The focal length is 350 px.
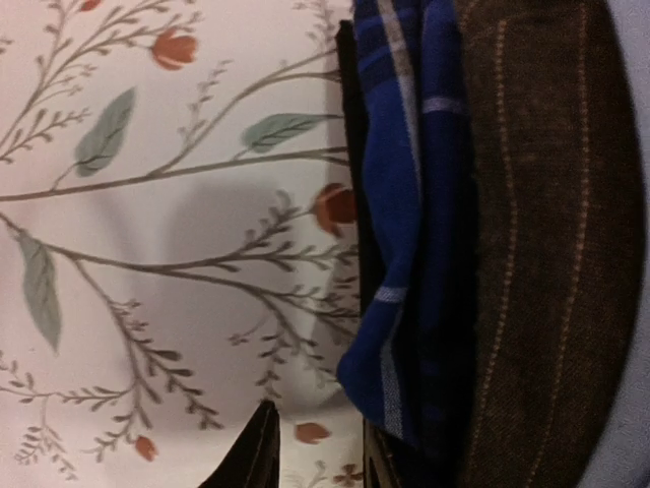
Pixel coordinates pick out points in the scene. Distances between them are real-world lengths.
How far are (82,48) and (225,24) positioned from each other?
51mm

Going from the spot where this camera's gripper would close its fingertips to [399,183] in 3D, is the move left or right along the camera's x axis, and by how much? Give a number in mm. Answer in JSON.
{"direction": "right", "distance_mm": 18}

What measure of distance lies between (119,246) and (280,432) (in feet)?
0.255

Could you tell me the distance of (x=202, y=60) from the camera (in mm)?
95

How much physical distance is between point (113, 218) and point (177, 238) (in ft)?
0.070

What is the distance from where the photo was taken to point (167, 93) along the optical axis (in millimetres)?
93

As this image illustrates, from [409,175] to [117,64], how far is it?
0.097m

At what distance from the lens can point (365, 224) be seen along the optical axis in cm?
10.1

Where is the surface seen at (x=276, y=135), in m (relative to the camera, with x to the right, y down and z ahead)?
(-0.014, -0.031, 0.101)

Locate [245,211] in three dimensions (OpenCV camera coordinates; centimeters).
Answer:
(-2.2, -0.8, 9.9)

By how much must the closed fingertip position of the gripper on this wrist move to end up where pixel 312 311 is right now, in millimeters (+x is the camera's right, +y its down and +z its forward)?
(-3, -30, 10)

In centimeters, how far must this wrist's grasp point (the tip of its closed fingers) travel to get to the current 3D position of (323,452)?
2.5

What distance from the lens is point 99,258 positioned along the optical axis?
0.292 feet

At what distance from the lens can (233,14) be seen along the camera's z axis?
3.83 inches

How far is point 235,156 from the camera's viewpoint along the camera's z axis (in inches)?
3.87

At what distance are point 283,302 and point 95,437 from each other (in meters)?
0.082

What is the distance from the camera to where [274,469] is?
85mm

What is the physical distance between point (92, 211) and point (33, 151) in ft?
0.106

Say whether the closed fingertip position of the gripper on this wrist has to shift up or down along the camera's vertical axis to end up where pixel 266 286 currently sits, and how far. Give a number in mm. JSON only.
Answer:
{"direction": "up", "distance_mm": 38}

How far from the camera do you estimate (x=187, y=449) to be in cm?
9.4

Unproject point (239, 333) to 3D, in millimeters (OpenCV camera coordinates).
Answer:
(-25, 28, 99)

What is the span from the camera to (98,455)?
8.7 cm
